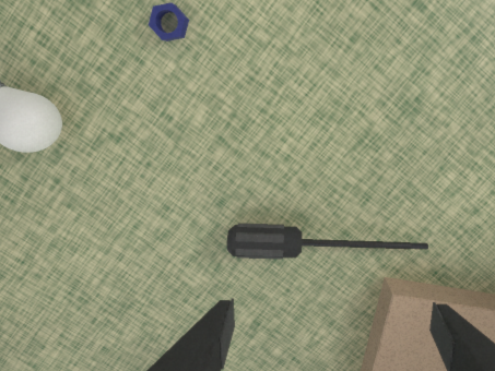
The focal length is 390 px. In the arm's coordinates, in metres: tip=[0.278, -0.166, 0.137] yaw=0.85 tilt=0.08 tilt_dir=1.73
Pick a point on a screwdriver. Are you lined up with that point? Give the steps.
Screwdriver: pixel (290, 241)
Where the gripper would land: (316, 225)
Offset right in the image ≈ -0.015 m
Offset up in the image ≈ -0.003 m
Image right, in the arm's axes = (cos(yaw), sin(yaw)) = (cos(0.85), sin(0.85)) = (0.660, 0.751)
Image up, in the arm's axes = (-sin(yaw), cos(yaw)) = (-0.751, 0.660)
Move = offset right × image right + offset up × image up = -0.015 × (0.660, 0.751) + (-0.003) × (-0.751, 0.660) = (-0.008, -0.013) m
Target = tip + move = (0.278, -0.166) + (-0.008, -0.013) = (0.270, -0.179) m
Distance to move = √((-0.008)² + (-0.013)²) = 0.015 m
Lined up (within 0.02 m)? 0.015 < 0.02, so yes
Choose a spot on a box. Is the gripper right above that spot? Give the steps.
Box: pixel (416, 367)
Where the gripper would land: (316, 225)
Offset right in the image ≈ 0.059 m
Offset up in the image ≈ -0.080 m
Image right, in the arm's axes = (cos(yaw), sin(yaw)) = (cos(0.85), sin(0.85)) = (0.660, 0.751)
Image up, in the arm's axes = (-sin(yaw), cos(yaw)) = (-0.751, 0.660)
Move = offset right × image right + offset up × image up = 0.059 × (0.660, 0.751) + (-0.080) × (-0.751, 0.660) = (0.099, -0.008) m
Target = tip + move = (0.278, -0.166) + (0.099, -0.008) = (0.377, -0.174) m
Distance to move = √(0.099² + (-0.008)²) = 0.099 m
Lined up (within 0.02 m)? 0.099 ≥ 0.02, so no
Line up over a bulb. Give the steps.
Bulb: pixel (13, 112)
Where the gripper would land: (316, 225)
Offset right in the image ≈ -0.142 m
Offset up in the image ≈ 0.066 m
Image right, in the arm's axes = (cos(yaw), sin(yaw)) = (cos(0.85), sin(0.85)) = (0.660, 0.751)
Image up, in the arm's axes = (-sin(yaw), cos(yaw)) = (-0.751, 0.660)
Move = offset right × image right + offset up × image up = -0.142 × (0.660, 0.751) + 0.066 × (-0.751, 0.660) = (-0.143, -0.063) m
Target = tip + move = (0.278, -0.166) + (-0.143, -0.063) = (0.135, -0.229) m
Distance to move = √((-0.143)² + (-0.063)²) = 0.156 m
Lined up before moving (within 0.02 m)? 0.156 ≥ 0.02, so no
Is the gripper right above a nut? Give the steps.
Nut: pixel (157, 20)
Where the gripper would land: (316, 225)
Offset right in the image ≈ -0.081 m
Offset up in the image ≈ 0.111 m
Image right, in the arm's axes = (cos(yaw), sin(yaw)) = (cos(0.85), sin(0.85)) = (0.660, 0.751)
Image up, in the arm's axes = (-sin(yaw), cos(yaw)) = (-0.751, 0.660)
Move = offset right × image right + offset up × image up = -0.081 × (0.660, 0.751) + 0.111 × (-0.751, 0.660) = (-0.137, 0.012) m
Target = tip + move = (0.278, -0.166) + (-0.137, 0.012) = (0.141, -0.154) m
Distance to move = √((-0.137)² + 0.012²) = 0.138 m
Lined up (within 0.02 m)? 0.138 ≥ 0.02, so no
